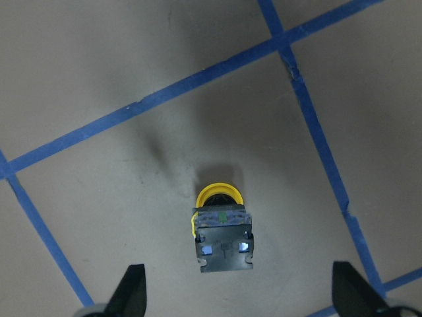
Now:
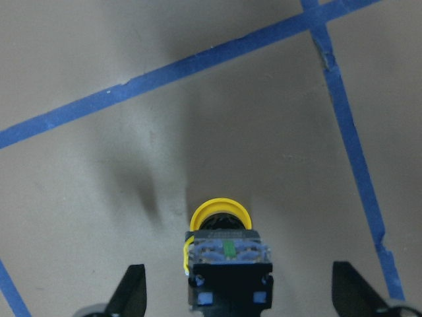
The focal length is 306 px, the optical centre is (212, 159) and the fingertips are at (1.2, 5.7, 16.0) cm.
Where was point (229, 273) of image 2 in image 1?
[222, 232]
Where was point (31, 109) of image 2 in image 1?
[71, 125]
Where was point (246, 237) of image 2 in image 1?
[235, 209]
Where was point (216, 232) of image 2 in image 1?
[214, 207]
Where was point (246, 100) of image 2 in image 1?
[232, 107]
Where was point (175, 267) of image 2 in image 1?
[187, 237]
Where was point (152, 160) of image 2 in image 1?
[164, 157]
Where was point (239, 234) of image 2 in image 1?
[230, 207]
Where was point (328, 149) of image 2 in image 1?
[299, 140]
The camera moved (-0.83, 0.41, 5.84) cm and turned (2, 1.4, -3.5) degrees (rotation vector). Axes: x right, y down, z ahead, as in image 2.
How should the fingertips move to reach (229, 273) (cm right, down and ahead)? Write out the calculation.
Match in image 1: (222, 232)
Lens distortion: small
Without the rotation = (222, 232) rotated by (-2, -1.4, 3.5) degrees = (210, 244)
Disparity in y = 244 - 273 = -29 px
Pixels from centre = 244 - 159 = 85 px
Depth = (focal length * move down - pixels from centre * move ahead) / disparity = (306 * 0.41 - 85 * 5.84) / (-29) = (125.46 - 496.4) / (-29) = -370.94 / (-29) = 12.8 cm
Right of the camera = (x - centre x) * depth / focal length = (229 - 212) * 12.8 / 306 = 0.7 cm
Down from the camera = (y - centre y) * depth / focal length = (273 - 159) * 12.8 / 306 = 4.8 cm
Offset = (right, down, depth) - fingertips = (0.7, 4.8, 12.8) - (1.2, 5.7, 16.0) = (-0.5, -0.9, -3.2) cm
Would the fingertips close on that exact spot? maybe
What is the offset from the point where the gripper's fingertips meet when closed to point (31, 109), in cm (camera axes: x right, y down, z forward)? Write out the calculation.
Match in image 1: (71, 125)
Lens distortion: small
Without the rotation = (71, 125) rotated by (-2, -1.4, 3.5) degrees = (64, 127)
Disparity in x = 64 - 31 = 33 px
Pixels from centre = 64 - 212 = -148 px
Depth = (focal length * move right - pixels from centre * move ahead) / disparity = (306 * (-0.83) - (-148) * 5.84) / 33 = (-253.98 - (-864.32)) / 33 = 610.34 / 33 = 18.5 cm
Right of the camera = (x - centre x) * depth / focal length = (31 - 212) * 18.5 / 306 = -10.9 cm
Down from the camera = (y - centre y) * depth / focal length = (109 - 159) * 18.5 / 306 = -3.0 cm
Offset = (right, down, depth) - fingertips = (-10.9, -3.0, 18.5) - (1.2, 5.7, 16.0) = (-12.1, -8.7, 2.5) cm
Would the fingertips close on that exact spot? no
